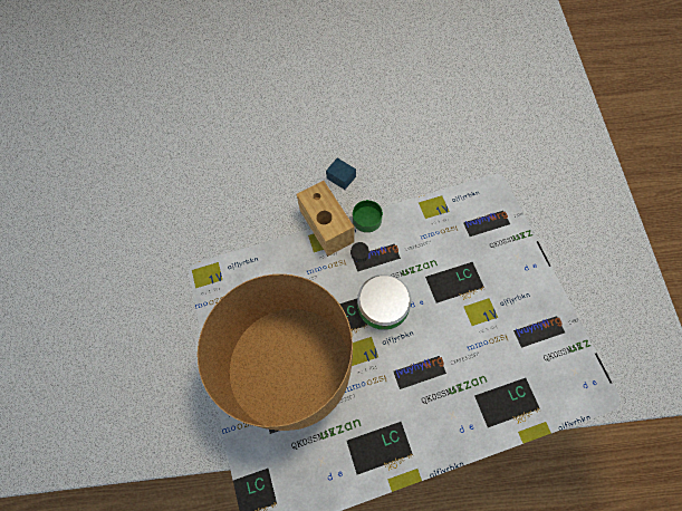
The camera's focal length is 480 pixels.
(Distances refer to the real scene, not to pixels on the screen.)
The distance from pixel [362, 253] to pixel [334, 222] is 7 cm.
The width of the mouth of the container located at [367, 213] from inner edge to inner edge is 5 cm.
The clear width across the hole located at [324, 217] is 3 cm.
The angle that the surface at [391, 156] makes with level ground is 0°.
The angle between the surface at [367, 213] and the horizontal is 1°.
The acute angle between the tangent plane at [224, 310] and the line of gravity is 1°.
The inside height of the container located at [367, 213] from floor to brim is 2 cm.
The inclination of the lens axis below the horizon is 66°.
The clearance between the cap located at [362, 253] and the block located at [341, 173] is 11 cm.
